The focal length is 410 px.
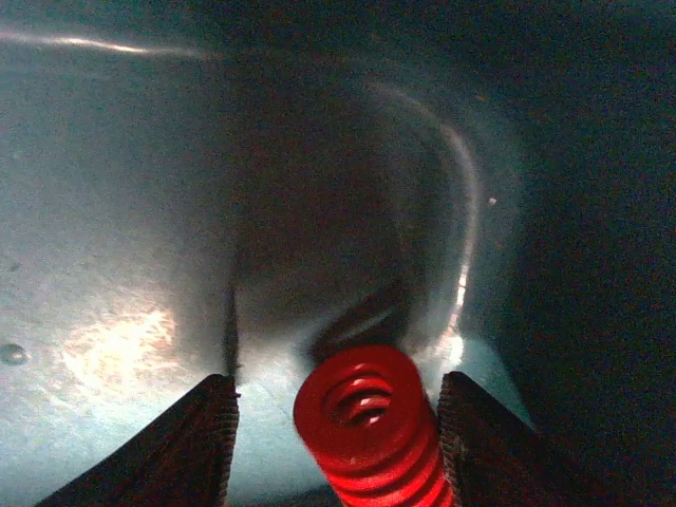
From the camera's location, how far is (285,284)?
94 millimetres

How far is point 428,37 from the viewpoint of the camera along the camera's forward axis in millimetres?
71

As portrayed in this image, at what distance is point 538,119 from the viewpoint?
0.245 ft

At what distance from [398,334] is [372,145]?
0.157ft

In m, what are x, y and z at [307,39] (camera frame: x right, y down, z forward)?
(-0.005, -0.038, 0.073)

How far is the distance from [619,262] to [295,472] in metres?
0.100

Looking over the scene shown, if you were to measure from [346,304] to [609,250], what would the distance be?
5.4 cm

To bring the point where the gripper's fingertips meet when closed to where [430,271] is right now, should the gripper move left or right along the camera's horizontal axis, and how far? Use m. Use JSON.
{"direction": "right", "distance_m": 0.022}

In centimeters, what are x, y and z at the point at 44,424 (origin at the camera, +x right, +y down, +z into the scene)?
(-7.1, 4.2, 9.9)

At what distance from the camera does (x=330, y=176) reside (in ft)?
0.281

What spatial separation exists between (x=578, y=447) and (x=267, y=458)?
0.257 feet

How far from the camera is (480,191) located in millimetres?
90

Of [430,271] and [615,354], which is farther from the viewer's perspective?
[430,271]

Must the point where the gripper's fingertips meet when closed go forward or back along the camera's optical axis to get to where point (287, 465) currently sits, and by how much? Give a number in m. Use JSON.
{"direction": "forward", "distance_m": 0.022}

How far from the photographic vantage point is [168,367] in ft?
0.323

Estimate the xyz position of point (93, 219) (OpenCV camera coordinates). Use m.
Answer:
(-0.048, -0.006, 0.082)

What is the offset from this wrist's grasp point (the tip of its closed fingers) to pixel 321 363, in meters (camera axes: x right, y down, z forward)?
(-0.004, -0.006, 0.005)

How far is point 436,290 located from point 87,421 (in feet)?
0.304

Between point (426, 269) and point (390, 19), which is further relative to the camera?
point (426, 269)

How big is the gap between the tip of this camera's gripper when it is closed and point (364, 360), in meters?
0.010

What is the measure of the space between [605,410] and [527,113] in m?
0.056

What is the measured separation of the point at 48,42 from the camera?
6.9 centimetres

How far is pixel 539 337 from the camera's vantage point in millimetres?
84

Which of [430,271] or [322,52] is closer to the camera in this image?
[322,52]

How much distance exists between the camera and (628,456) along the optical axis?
69mm
